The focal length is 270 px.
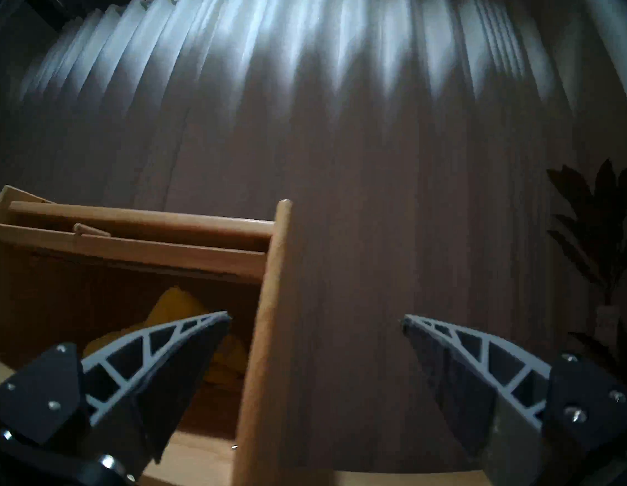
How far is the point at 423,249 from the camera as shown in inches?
39.62

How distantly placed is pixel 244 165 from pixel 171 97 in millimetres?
554

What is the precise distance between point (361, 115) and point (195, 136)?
74.4 cm

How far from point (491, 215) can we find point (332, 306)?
727mm

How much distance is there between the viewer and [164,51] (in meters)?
1.296

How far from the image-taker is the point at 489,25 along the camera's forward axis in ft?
3.720

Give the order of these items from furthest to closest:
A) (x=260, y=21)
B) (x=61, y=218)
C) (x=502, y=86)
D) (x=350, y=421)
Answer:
(x=260, y=21), (x=502, y=86), (x=350, y=421), (x=61, y=218)

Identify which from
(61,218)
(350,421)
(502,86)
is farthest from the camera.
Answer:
(502,86)

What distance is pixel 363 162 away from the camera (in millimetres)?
1089

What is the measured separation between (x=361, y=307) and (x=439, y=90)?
1016 mm

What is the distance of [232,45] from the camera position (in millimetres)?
1269

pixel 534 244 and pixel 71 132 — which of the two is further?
pixel 71 132

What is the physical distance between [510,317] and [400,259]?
489mm

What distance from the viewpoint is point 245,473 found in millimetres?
149

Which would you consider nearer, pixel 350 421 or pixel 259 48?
pixel 350 421

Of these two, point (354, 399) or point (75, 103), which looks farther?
point (75, 103)

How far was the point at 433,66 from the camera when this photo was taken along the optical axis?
1.140 metres

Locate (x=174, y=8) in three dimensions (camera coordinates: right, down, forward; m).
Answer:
(-0.867, -1.455, 1.375)

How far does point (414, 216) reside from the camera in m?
1.022

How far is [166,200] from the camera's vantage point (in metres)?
1.110

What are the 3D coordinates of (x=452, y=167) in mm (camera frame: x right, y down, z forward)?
(570, -311, 1056)

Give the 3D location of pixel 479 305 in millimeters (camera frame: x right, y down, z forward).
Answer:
(626, 238, 959)

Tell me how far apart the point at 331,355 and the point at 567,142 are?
1.431m
